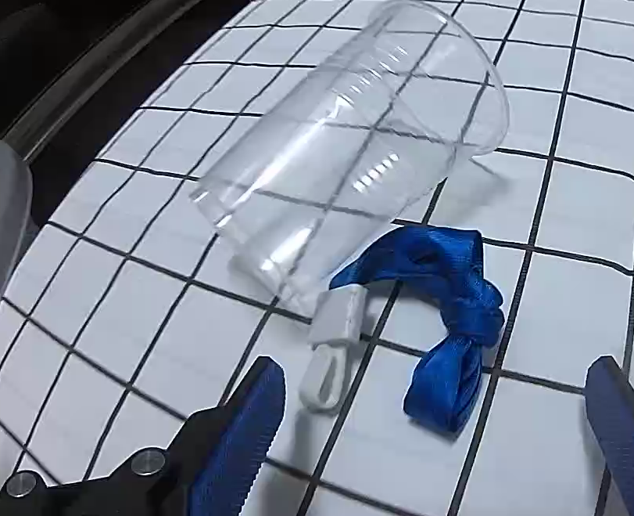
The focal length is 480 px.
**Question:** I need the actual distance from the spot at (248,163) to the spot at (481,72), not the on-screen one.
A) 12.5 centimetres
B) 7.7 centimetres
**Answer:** B

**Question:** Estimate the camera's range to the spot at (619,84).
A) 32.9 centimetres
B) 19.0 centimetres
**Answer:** B

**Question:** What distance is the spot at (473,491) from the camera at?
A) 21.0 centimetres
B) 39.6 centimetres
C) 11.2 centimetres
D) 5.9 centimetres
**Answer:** C

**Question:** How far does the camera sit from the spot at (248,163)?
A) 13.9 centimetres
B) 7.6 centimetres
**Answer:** A

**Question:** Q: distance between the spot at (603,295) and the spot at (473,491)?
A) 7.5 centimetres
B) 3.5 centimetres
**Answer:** A

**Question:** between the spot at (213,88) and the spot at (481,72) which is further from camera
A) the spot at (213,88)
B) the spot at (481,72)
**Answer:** A

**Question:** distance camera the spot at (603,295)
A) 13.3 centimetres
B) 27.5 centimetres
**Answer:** A

